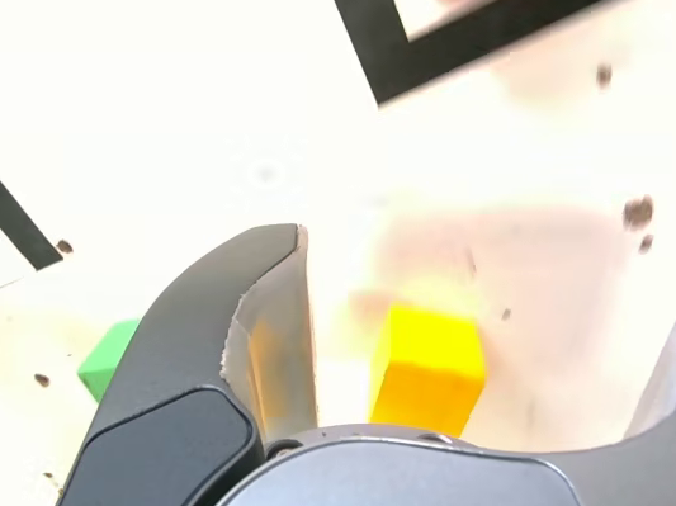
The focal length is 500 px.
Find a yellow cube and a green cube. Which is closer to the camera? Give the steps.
Yellow cube: at (428, 368), depth ~ 19.8 cm
Green cube: at (107, 360), depth ~ 23.0 cm
Depths: 19.8 < 23.0
Closer: yellow cube
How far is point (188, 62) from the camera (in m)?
0.186
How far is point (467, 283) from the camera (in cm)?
21.6
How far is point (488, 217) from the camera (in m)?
0.199
